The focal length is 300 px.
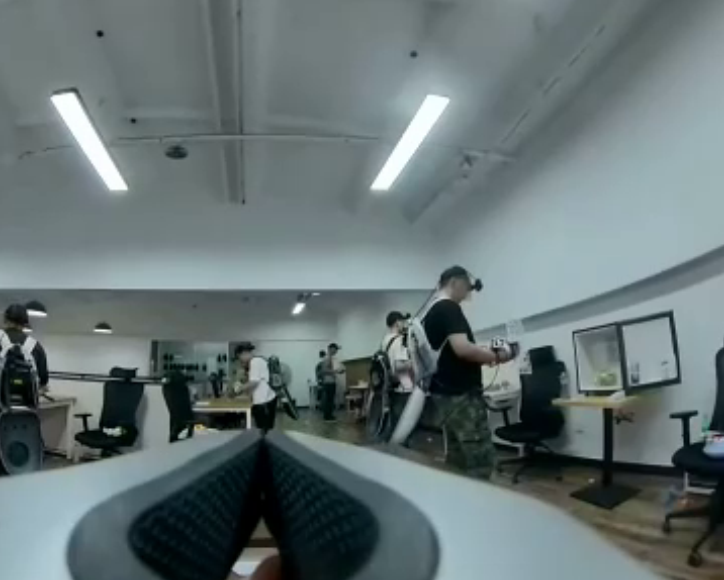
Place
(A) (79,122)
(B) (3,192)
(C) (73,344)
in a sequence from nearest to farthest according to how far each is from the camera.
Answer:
(A) (79,122)
(B) (3,192)
(C) (73,344)

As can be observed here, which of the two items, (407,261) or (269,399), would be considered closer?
(269,399)

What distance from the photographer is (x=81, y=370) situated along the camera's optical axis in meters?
4.299

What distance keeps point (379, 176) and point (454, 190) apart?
1.402m

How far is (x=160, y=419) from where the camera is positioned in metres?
2.736

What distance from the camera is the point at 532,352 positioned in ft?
10.272

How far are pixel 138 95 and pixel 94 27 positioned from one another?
2.574 ft

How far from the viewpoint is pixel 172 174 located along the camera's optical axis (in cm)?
319.2

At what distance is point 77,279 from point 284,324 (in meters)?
4.022

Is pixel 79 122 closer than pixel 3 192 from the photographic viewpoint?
Yes

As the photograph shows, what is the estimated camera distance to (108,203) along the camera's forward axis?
3107mm

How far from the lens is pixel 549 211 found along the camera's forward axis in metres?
2.918

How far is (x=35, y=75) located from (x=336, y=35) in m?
2.753

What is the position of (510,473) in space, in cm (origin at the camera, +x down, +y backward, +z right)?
(172.6, -273.2, 151.0)

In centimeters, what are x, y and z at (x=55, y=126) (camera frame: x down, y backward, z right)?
(-181.9, -193.2, -311.8)

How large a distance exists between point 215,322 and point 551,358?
551.3cm

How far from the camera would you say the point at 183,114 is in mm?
2394

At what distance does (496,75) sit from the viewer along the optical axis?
8.026 ft

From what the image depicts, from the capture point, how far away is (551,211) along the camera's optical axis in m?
2.897

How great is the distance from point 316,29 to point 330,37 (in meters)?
0.134

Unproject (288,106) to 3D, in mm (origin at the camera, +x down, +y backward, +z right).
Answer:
(-1748, -2567, -614)

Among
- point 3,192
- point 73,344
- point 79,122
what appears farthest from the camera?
point 73,344

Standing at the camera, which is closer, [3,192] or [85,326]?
[3,192]
